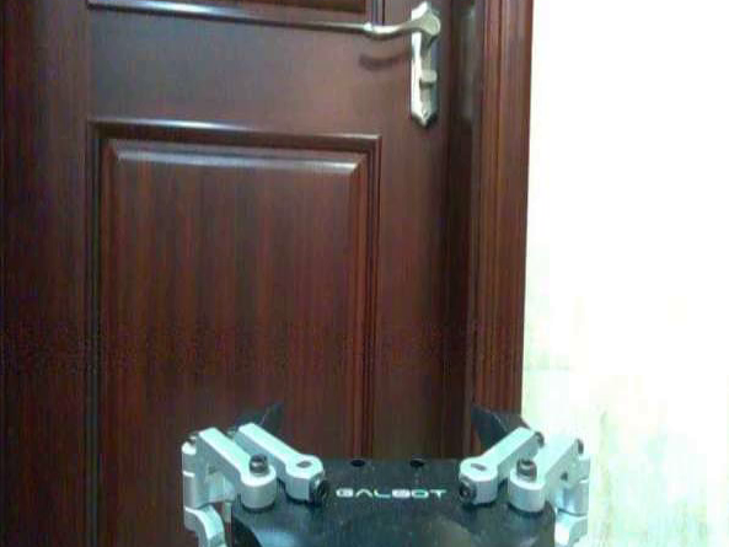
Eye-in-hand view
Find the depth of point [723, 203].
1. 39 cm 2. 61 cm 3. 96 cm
2
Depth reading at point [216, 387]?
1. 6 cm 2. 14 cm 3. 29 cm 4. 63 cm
4
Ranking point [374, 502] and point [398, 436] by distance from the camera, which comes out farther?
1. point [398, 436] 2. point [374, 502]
1
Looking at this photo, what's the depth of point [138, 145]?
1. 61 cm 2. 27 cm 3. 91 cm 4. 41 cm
1
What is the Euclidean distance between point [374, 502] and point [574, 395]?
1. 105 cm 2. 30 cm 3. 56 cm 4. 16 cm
3
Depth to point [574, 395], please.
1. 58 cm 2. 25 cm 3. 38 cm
1
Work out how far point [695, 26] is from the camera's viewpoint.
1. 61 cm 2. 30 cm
1
